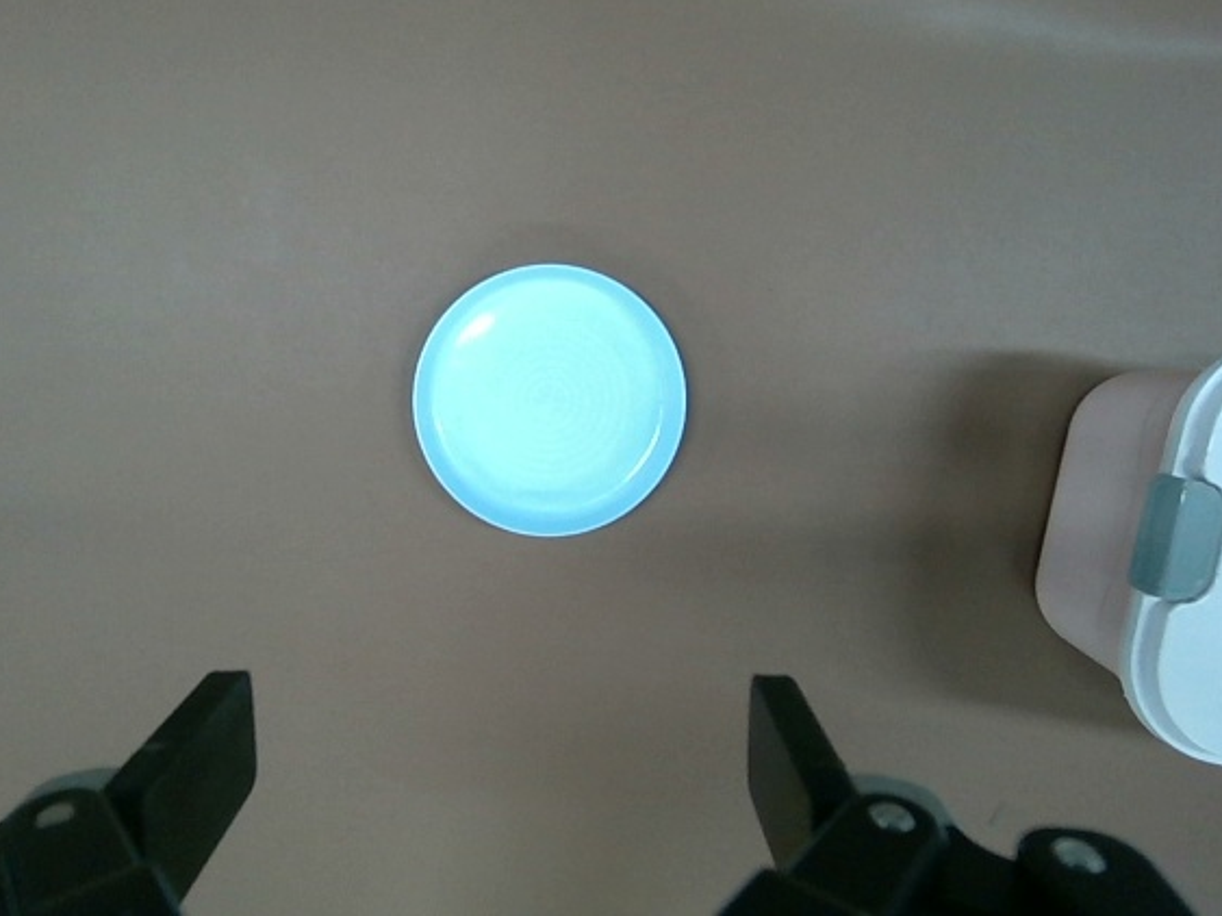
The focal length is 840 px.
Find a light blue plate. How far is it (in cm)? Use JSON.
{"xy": [550, 393], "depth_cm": 58.6}
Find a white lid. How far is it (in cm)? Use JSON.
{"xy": [1181, 656], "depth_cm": 44.7}
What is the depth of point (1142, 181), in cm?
58.3
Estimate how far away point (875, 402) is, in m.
0.594
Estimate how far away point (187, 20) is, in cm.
57.2
